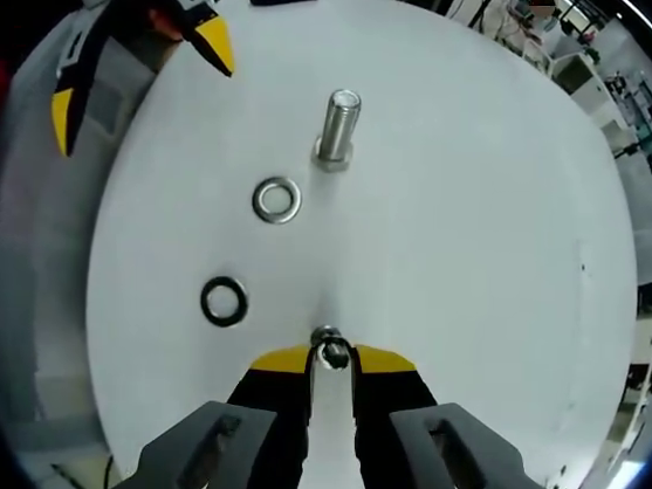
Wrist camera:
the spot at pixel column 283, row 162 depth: 0.182 metres
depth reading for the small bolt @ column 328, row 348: 0.130 metres
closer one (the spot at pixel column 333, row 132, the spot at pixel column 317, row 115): the spot at pixel column 333, row 132
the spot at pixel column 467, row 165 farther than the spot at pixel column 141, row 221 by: 0.043 metres
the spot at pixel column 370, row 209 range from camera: 0.182 metres
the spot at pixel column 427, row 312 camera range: 0.172 metres
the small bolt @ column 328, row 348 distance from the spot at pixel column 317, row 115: 0.182 metres
